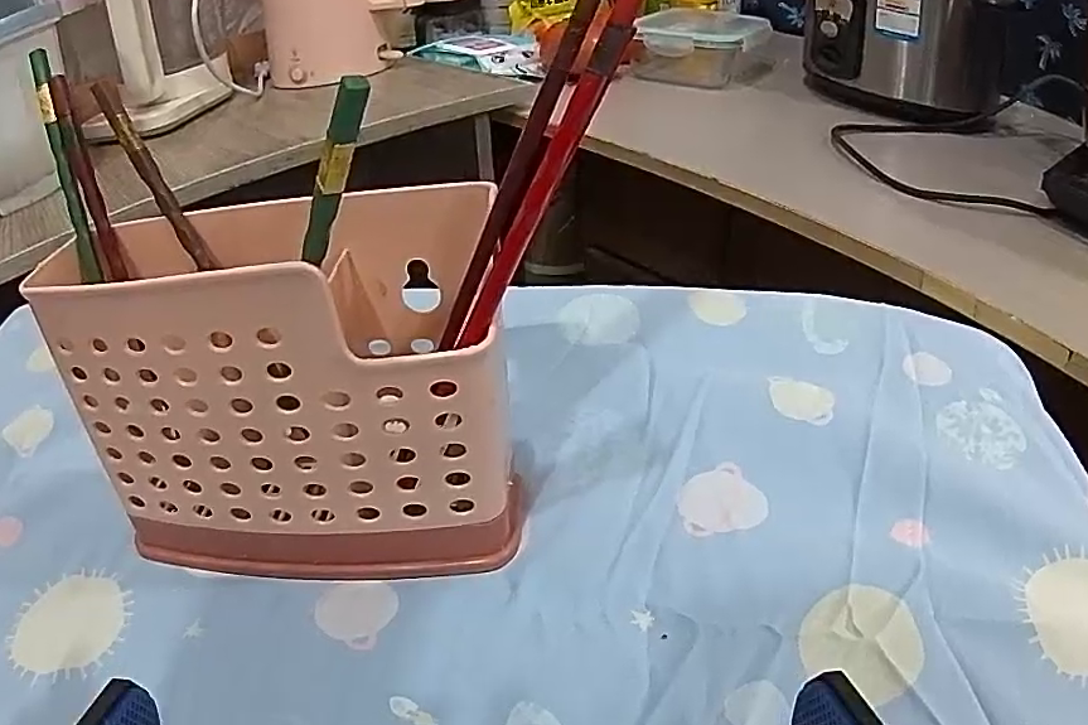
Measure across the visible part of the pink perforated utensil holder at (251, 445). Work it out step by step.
Physical size ≈ 16.2 cm
Edge pixels: (253, 204), (288, 576)
Size in the image = sqrt((288 - 253)^2 + (576 - 204)^2) = 374 px
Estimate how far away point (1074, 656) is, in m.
0.24
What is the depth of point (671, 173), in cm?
61.3
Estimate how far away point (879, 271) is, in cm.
48.1
